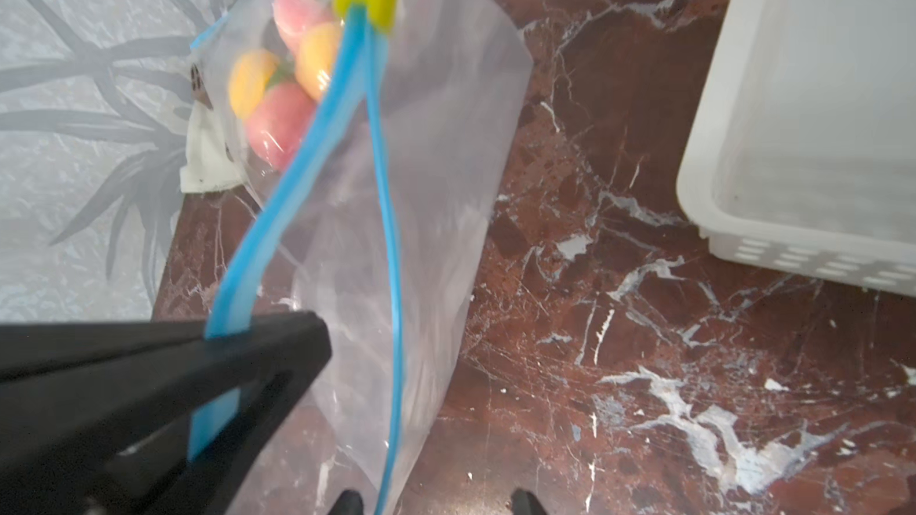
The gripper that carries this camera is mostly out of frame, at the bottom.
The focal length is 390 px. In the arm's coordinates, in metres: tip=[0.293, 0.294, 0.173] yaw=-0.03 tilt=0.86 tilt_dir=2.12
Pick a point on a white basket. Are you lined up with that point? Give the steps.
White basket: at (842, 171)
Going straight down, the gripper lands at: (586, 432)
Offset right in the image ≈ 0.127 m
Offset up in the image ≈ 0.120 m
Image right, in the arm's axes = (cos(yaw), sin(yaw)) = (cos(-0.03), sin(-0.03)) = (1.000, -0.030)
Image up, in the arm's axes = (-sin(yaw), cos(yaw)) = (0.030, 1.000)
Move = offset right × image right + offset up × image up = 0.127 × (1.000, -0.030) + 0.120 × (0.030, 1.000) = (0.131, 0.116) m
Target = tip + move = (0.293, 0.294) + (0.131, 0.116) = (0.424, 0.410) m
Length of the move = √(0.131² + 0.116²) = 0.175 m
Lined up (within 0.02 m)? 0.175 ≥ 0.02, so no
